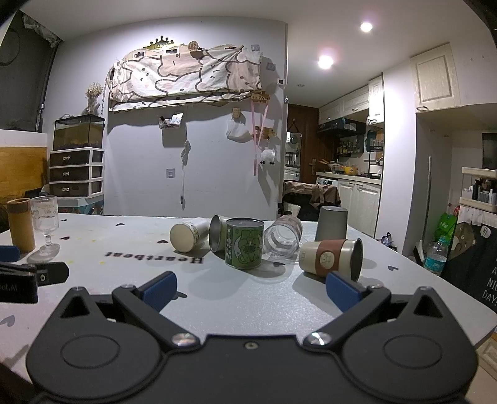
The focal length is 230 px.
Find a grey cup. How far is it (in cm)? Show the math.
Location: (332, 223)
Edges: (317, 223), (347, 225)
Span in the image = √((347 - 317)² + (225 - 223)²) = 30 px
Actual span ≈ 6.3 cm
Distance from the camera = focal length · actual span / span in the image = 230 · 6.3 / 30 = 48.3 cm
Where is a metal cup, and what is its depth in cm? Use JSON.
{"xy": [217, 236], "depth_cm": 50.8}
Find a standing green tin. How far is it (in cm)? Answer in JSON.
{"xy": [244, 247], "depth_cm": 41.4}
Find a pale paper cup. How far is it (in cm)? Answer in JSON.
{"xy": [188, 236], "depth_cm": 46.5}
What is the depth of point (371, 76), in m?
1.782
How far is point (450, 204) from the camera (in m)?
1.460
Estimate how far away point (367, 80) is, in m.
1.919
